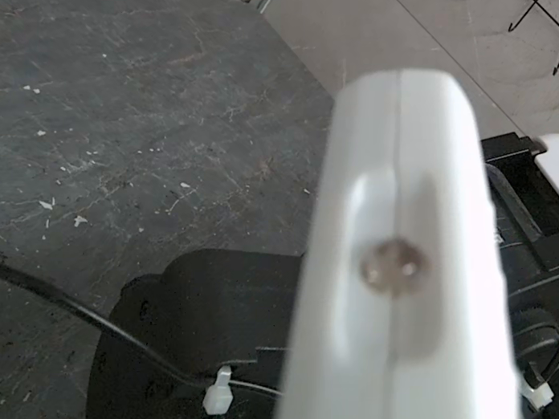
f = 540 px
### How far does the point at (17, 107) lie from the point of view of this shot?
Close to 53.2 centimetres.

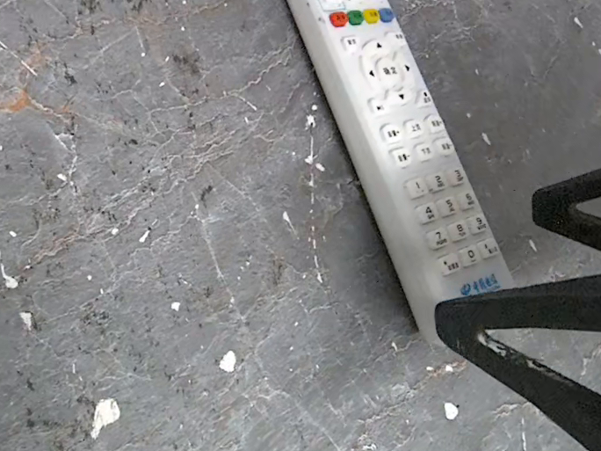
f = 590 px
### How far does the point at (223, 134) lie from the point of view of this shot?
Close to 24.6 centimetres.

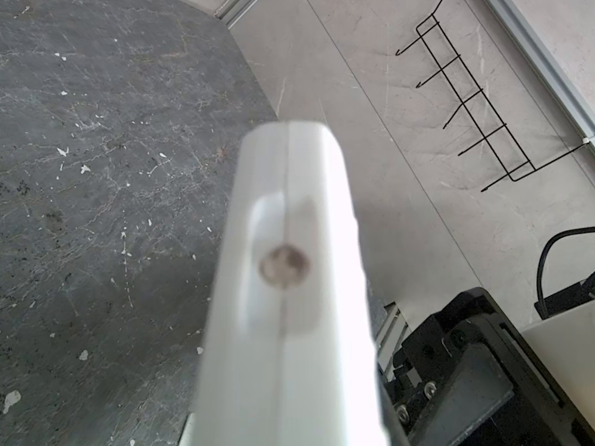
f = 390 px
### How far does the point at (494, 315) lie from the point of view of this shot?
Close to 17.7 centimetres.

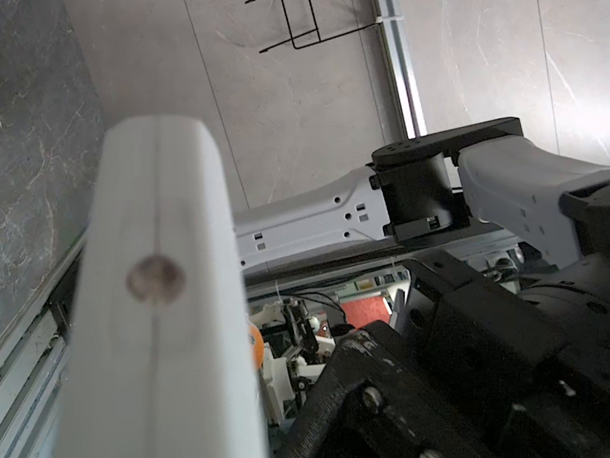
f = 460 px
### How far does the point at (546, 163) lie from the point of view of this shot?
Close to 37.8 centimetres.

